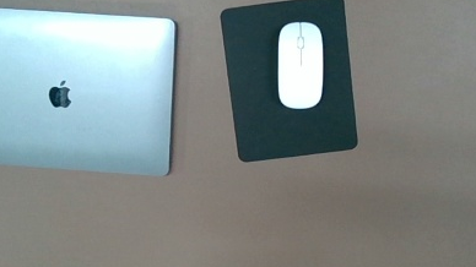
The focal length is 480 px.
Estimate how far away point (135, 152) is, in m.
0.65
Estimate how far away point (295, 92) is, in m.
0.63
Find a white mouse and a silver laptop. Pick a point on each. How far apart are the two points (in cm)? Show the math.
White mouse: at (301, 47), depth ≈ 62.2 cm
Silver laptop: at (64, 90), depth ≈ 63.6 cm
Offset in the image plane ≈ 32.1 cm
Depth offset = 63.6 − 62.2 = 1.4 cm
Straight-line distance = √(offset in the image plane² + depth offset²) = √(32.1² + 1.4²) = 32.1 cm
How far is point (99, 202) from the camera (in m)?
0.66
